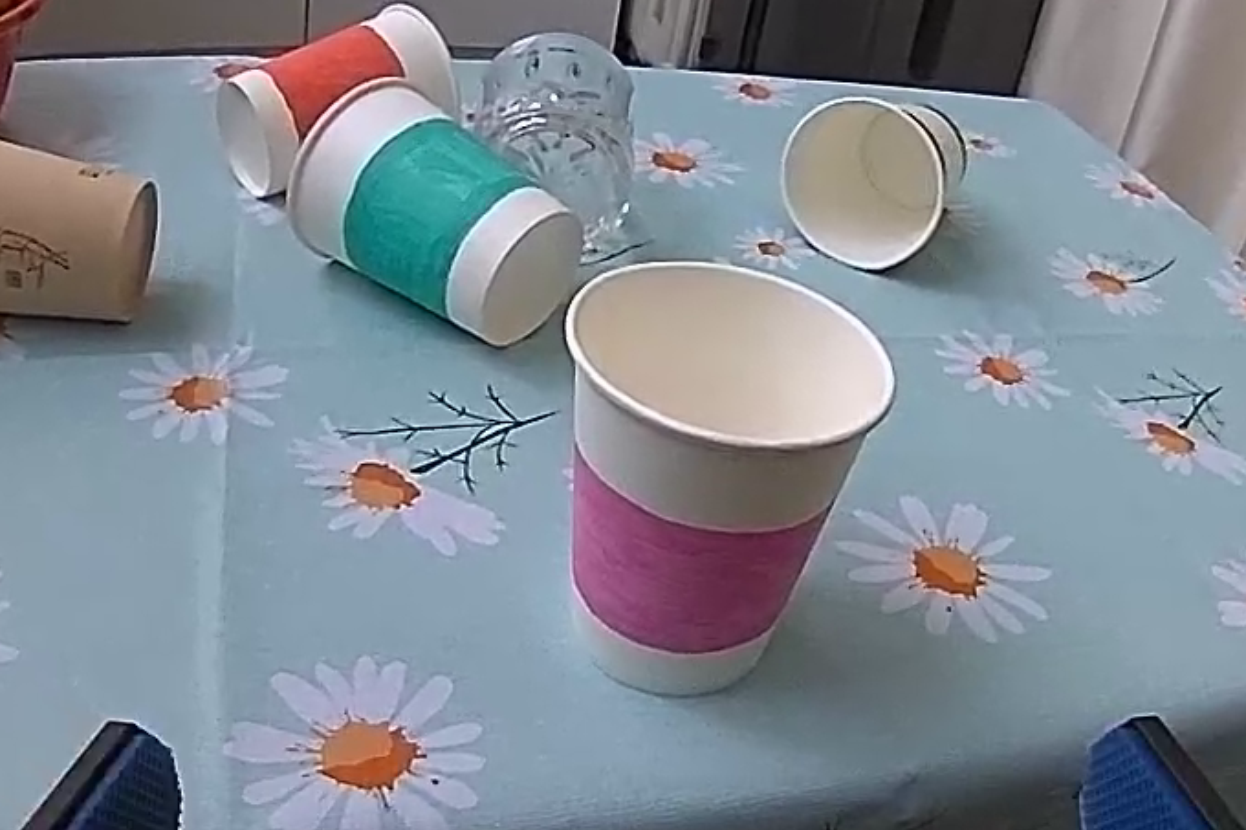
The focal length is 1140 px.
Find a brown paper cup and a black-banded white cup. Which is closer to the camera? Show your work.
Brown paper cup: pixel (24, 250), depth ≈ 33.9 cm
Black-banded white cup: pixel (876, 180), depth ≈ 48.2 cm
Comparison: 33.9 < 48.2
Closer: brown paper cup
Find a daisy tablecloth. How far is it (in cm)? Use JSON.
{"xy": [195, 552], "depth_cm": 29.8}
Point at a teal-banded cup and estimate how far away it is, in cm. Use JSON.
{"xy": [433, 213], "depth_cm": 37.3}
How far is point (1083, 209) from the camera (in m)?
0.606
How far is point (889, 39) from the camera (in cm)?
134.3
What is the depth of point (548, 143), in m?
0.433
